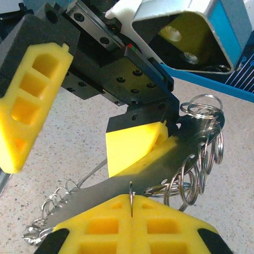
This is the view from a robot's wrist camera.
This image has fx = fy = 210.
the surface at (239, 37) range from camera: 89 millimetres
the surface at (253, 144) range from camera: 518 millimetres
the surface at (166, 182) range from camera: 110 millimetres
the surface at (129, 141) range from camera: 163 millimetres
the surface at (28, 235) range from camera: 251 millimetres
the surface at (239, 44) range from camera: 91 millimetres
